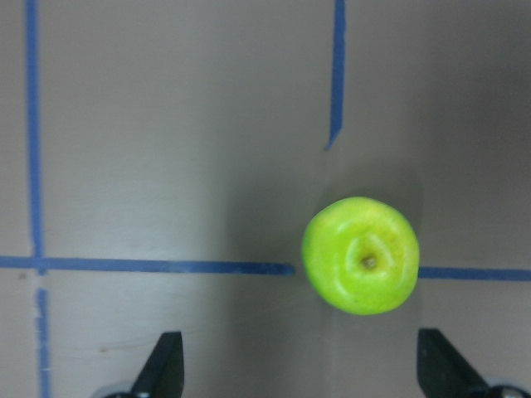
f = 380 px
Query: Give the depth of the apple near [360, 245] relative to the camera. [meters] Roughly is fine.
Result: The apple near [360, 245] sits about 0.26 meters away.
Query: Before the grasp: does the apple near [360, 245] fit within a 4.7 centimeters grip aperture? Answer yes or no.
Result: No
